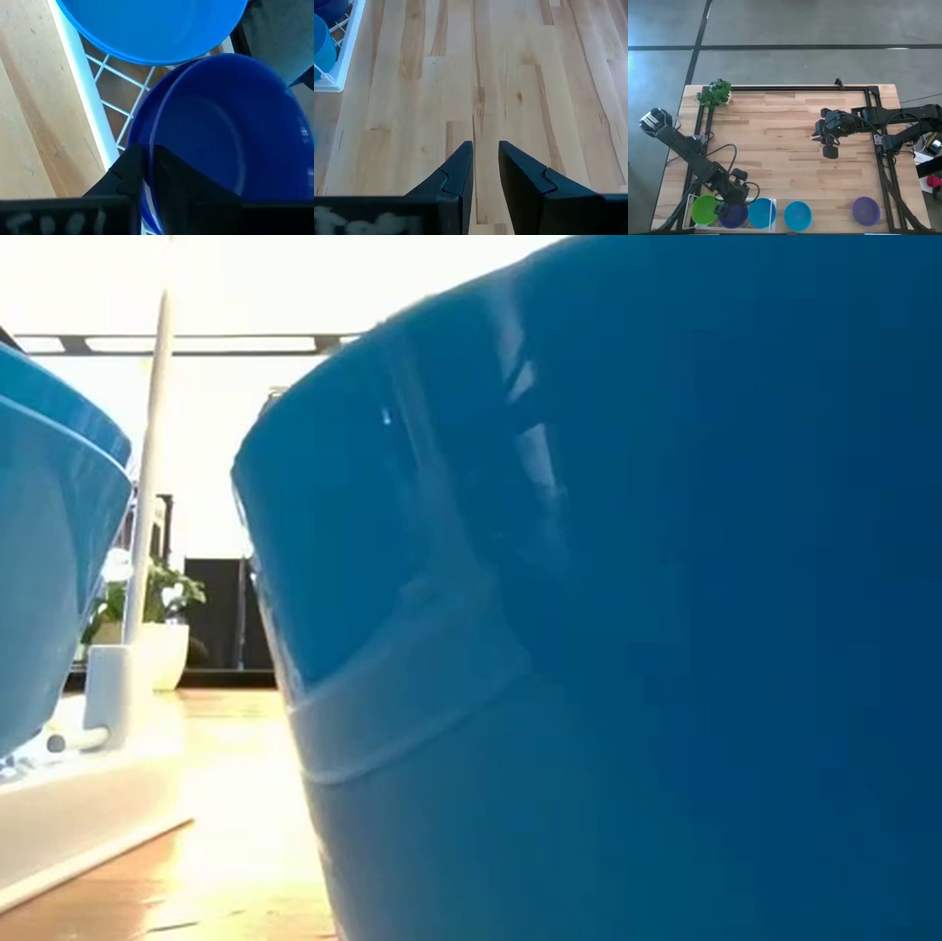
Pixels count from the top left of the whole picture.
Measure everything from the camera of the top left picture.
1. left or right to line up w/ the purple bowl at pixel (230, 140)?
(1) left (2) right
2
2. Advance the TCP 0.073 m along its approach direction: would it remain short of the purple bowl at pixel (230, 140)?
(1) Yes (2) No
2
